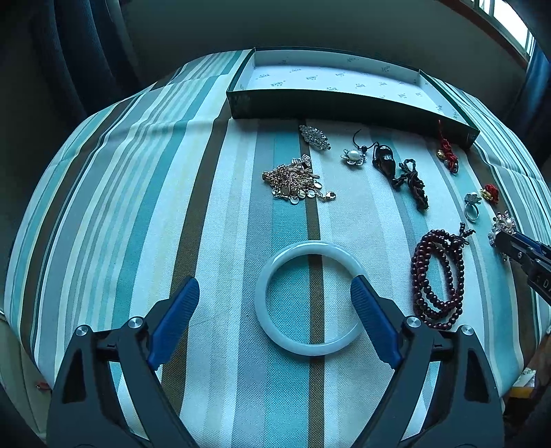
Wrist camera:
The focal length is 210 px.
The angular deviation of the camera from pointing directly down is 29°.
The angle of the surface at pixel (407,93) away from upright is 89°.
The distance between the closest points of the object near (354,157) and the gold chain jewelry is 3 cm.
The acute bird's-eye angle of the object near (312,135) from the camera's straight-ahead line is 25°.
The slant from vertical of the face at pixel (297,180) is 80°.
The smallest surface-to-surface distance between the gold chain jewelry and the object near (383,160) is 5 cm.
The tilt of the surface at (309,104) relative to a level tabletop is 87°.
